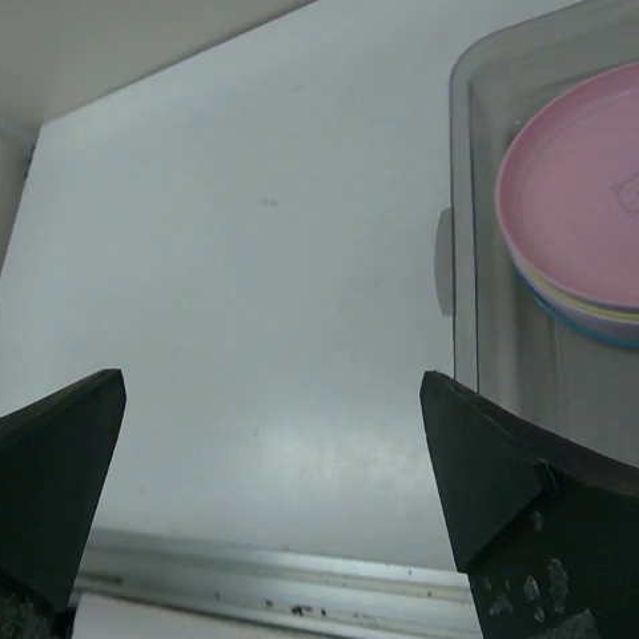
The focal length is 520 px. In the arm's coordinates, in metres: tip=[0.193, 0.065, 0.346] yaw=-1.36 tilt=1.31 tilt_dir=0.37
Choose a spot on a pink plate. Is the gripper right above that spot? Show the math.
Pink plate: at (611, 200)
Where the gripper would land: (499, 478)
Gap right in the image ≈ 0.118 m
Gap up in the image ≈ 0.188 m
Image right, in the arm's axes = (cos(yaw), sin(yaw)) = (cos(-1.36), sin(-1.36)) = (0.209, -0.978)
Image up, in the arm's axes = (-sin(yaw), cos(yaw)) = (0.978, 0.209)
Move = gap right * image right + gap up * image up = 0.118 * (0.209, -0.978) + 0.188 * (0.978, 0.209) = (0.209, -0.076) m
New position = tip + move = (0.193, 0.065) + (0.209, -0.076) = (0.402, -0.011) m
Length of the move = sqrt(0.209^2 + (-0.076)^2) = 0.222 m
Lined up (within 0.02 m)? 0.222 >= 0.02, so no
